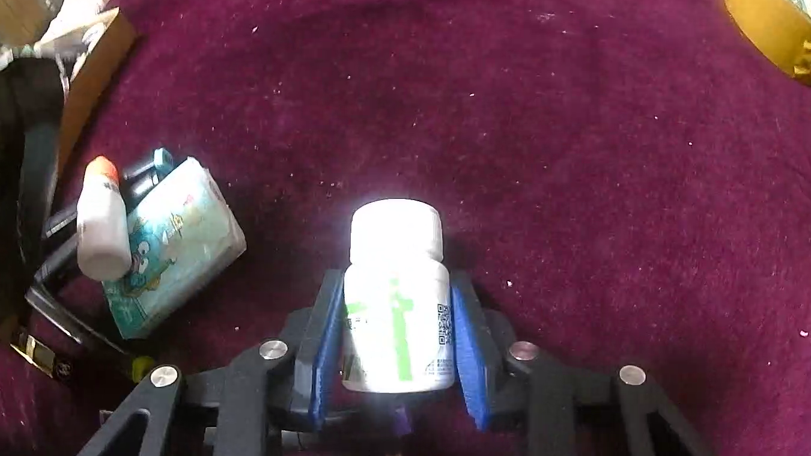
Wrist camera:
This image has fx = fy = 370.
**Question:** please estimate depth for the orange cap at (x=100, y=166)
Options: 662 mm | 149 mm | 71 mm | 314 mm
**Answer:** 149 mm

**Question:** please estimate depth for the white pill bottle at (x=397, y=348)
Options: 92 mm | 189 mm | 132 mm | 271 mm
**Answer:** 92 mm

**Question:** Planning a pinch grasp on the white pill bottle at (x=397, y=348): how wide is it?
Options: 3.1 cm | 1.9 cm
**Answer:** 3.1 cm

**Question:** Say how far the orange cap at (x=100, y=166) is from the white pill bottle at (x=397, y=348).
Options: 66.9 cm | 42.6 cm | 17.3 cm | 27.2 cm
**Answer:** 17.3 cm

